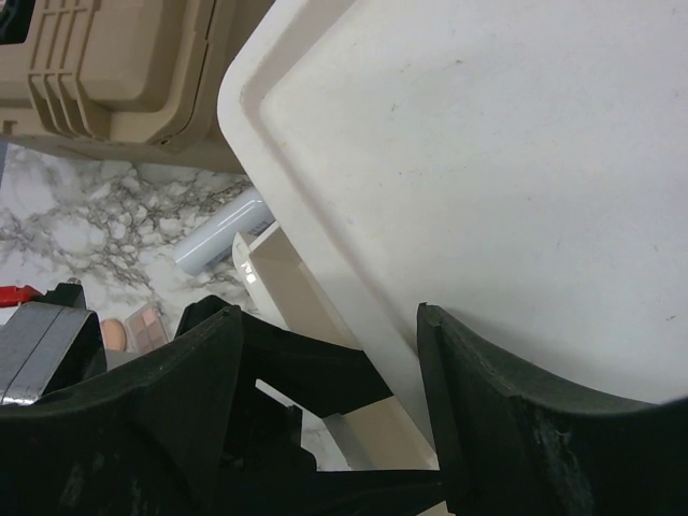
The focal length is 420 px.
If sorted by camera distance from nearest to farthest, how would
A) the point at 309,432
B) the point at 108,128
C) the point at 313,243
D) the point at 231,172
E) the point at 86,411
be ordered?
the point at 86,411 → the point at 313,243 → the point at 108,128 → the point at 309,432 → the point at 231,172

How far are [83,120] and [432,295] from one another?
0.29 meters

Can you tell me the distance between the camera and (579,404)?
62 mm

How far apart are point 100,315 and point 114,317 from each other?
0.03 m

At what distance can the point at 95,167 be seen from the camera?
1.969 feet

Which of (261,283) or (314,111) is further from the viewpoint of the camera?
(261,283)

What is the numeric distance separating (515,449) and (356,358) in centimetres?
14.9

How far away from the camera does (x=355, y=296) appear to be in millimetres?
156

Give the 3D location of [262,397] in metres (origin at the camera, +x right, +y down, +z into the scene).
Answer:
(-0.044, 0.071, 0.219)

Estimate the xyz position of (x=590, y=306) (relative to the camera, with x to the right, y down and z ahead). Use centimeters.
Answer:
(7.7, 1.5, 13.2)

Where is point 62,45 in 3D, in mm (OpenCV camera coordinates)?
(-203, -153, 296)

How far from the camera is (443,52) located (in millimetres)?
161

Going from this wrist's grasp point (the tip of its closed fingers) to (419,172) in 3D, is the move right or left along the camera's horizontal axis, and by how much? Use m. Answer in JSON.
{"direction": "right", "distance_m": 0.033}

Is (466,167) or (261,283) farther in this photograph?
(261,283)

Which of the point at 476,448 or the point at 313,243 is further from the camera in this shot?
the point at 313,243

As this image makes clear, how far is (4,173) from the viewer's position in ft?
2.25

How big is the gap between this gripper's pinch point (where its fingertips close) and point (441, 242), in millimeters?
48

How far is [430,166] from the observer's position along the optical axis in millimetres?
158

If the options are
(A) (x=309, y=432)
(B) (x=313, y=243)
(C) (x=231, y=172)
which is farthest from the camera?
(C) (x=231, y=172)

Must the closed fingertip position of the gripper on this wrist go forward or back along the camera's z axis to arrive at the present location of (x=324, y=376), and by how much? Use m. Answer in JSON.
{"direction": "forward", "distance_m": 0.065}

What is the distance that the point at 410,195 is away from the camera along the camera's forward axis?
0.526ft

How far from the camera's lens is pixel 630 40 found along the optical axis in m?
0.14

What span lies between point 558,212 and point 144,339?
50.3 cm

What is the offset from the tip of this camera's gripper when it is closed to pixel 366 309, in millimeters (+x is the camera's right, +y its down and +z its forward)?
(13, -2, 4)

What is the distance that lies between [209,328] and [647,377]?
130 millimetres

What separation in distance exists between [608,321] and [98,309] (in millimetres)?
602

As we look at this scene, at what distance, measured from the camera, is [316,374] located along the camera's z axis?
0.21 m
